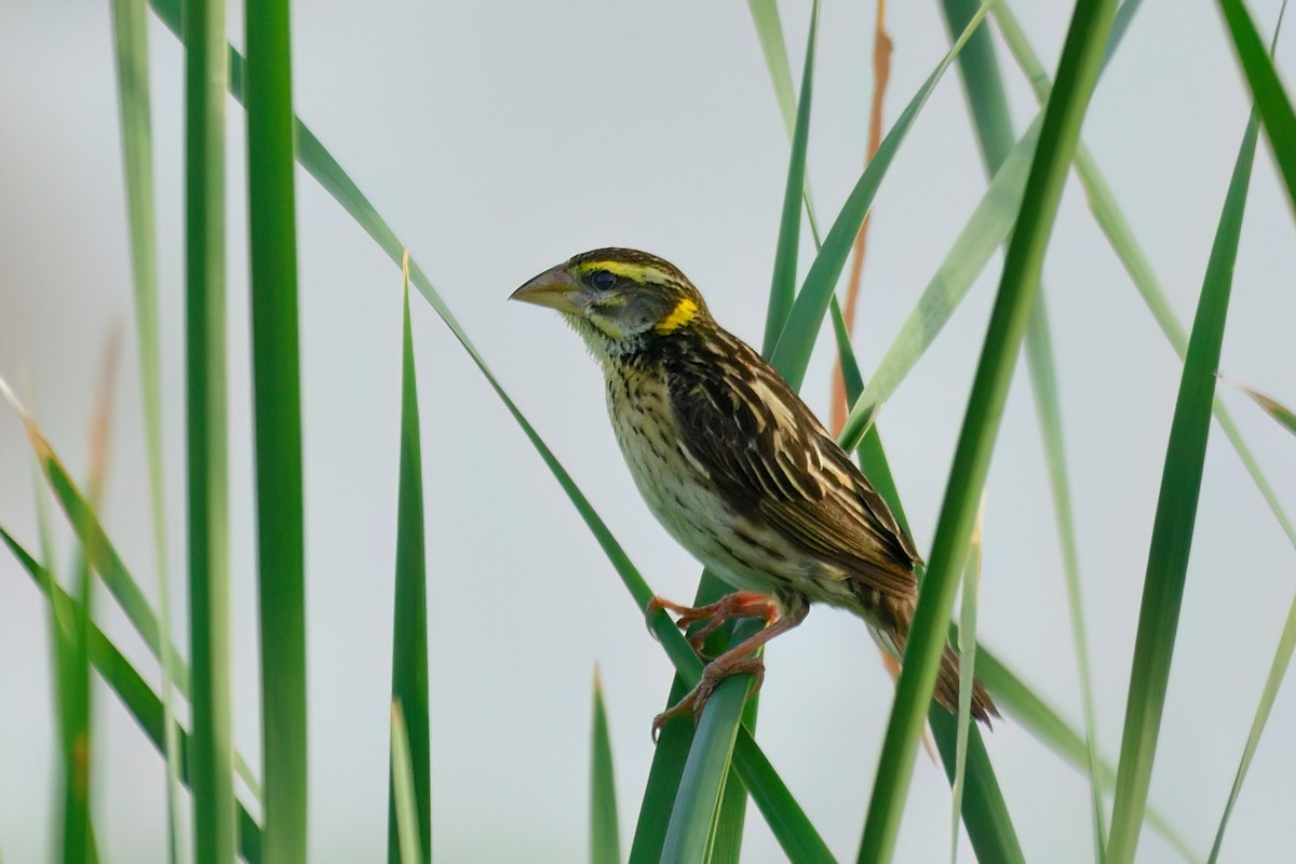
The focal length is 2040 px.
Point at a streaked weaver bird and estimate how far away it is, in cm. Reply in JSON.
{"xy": [734, 467], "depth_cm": 42.2}
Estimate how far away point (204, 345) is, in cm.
27.3
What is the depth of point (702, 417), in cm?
42.5
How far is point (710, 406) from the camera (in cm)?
42.6
